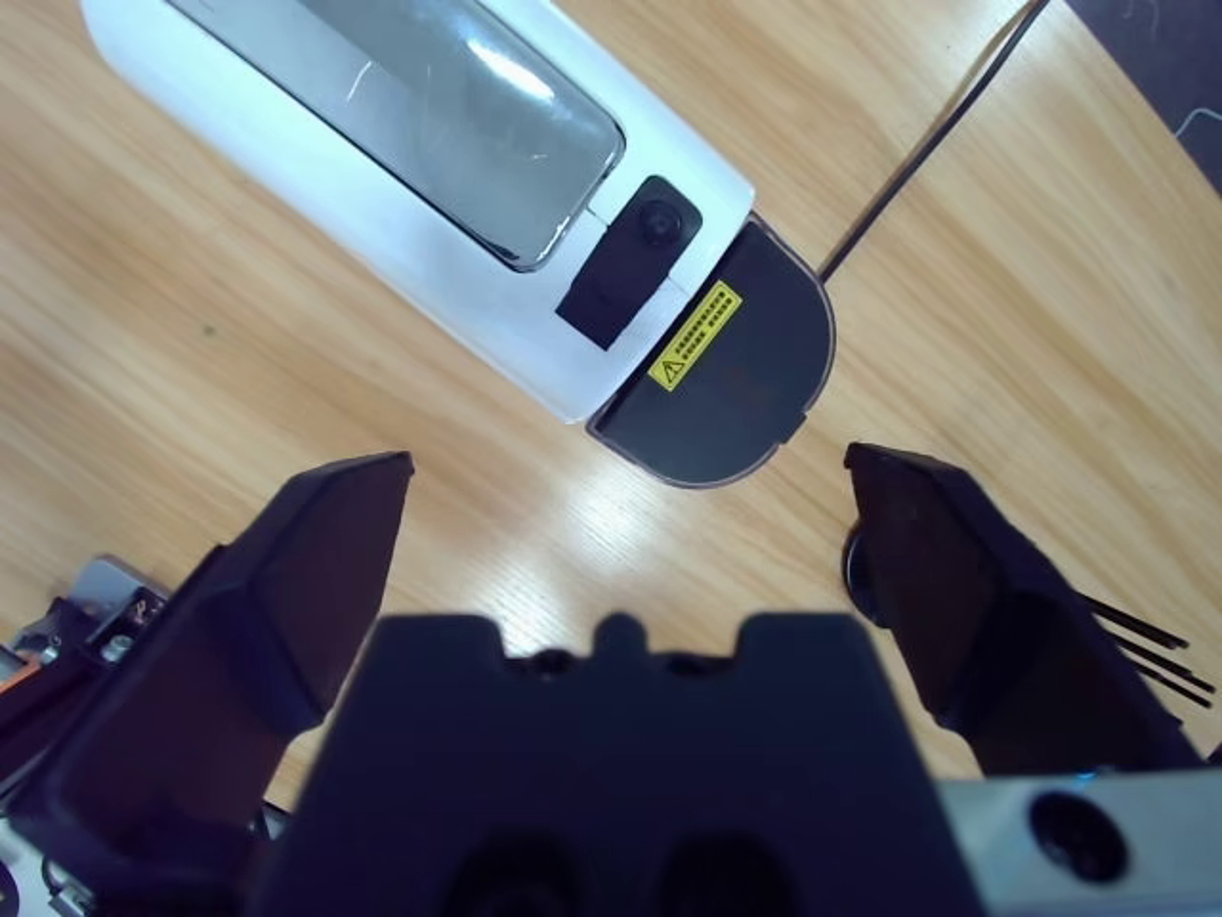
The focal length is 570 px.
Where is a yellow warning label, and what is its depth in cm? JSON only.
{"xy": [718, 306], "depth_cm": 22.0}
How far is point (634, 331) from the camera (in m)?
0.17
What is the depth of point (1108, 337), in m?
0.42
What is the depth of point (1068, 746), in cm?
6.6
